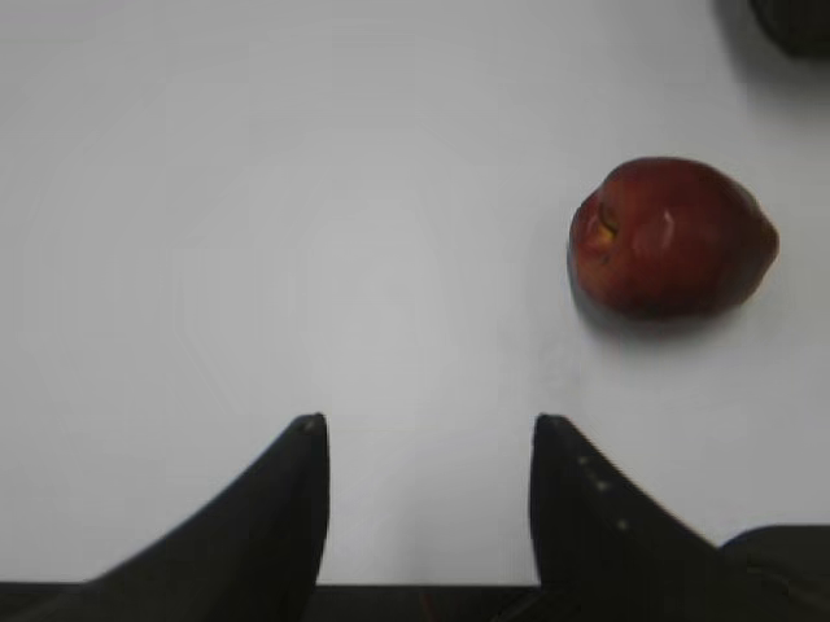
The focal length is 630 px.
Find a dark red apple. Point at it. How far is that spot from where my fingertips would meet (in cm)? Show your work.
Where the fingertips would meet: at (430, 465), depth ≈ 12.0 cm
Dark red apple: at (672, 237), depth ≈ 25.7 cm
Forward = object depth - fingertip depth = 25.7 - 12.0 = 13.7 cm
Right of the fingertips ≈ 10.0 cm
Down from the fingertips ≈ -5.5 cm
Distance = √(forward² + right² + down²) = √(13.7² + 10.0² + (-5.5)²) = 17.8 cm
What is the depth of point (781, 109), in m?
0.336
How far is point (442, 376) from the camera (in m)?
0.300
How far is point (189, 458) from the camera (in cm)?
29.4
